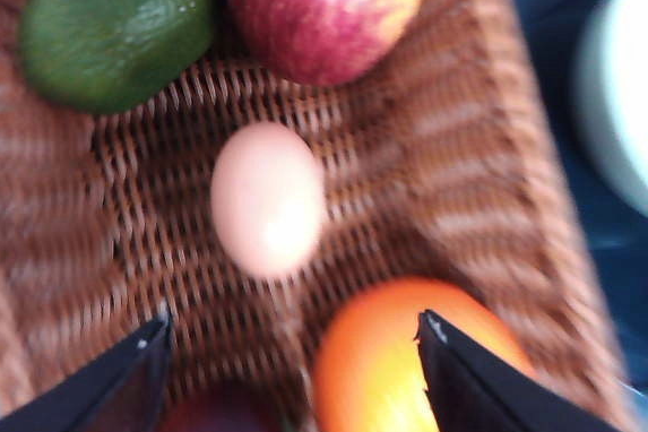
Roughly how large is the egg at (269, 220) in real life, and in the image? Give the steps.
Real size ≈ 5.9 cm
Edge pixels: (262, 122), (273, 277)
Size in the image = √((273 − 262)² + (277 − 122)²) = 155 px
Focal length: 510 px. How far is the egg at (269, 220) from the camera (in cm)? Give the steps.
Depth = focal length × real size / size in the image = 510 × 5.9 / 155 = 19.4 cm
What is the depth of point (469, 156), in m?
0.201
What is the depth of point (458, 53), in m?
0.196
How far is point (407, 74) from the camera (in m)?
0.220
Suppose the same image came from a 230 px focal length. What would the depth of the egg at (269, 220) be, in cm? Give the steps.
Depth = focal length × real size / size in the image = 230 × 5.9 / 155 = 8.8 cm
